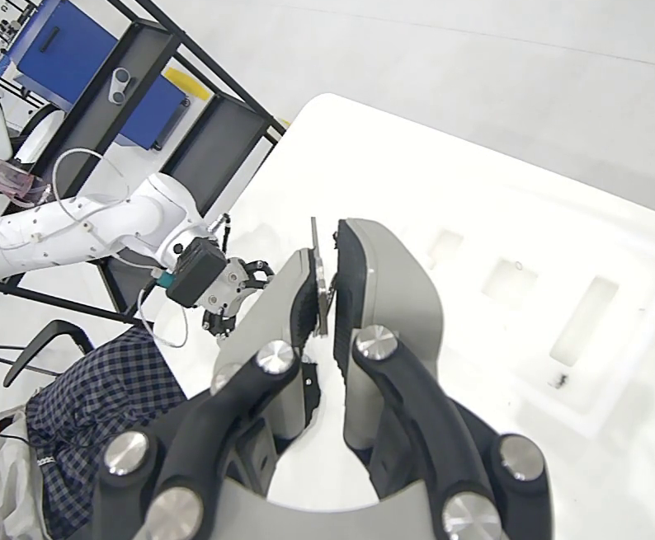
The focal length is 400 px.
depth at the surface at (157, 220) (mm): 508
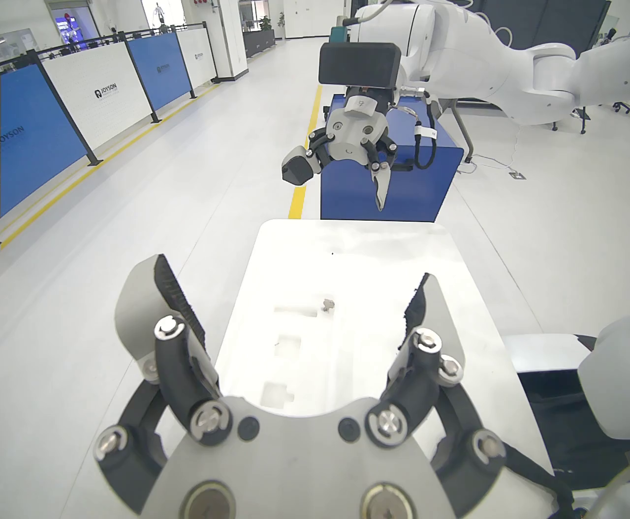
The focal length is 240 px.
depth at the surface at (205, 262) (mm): 1532
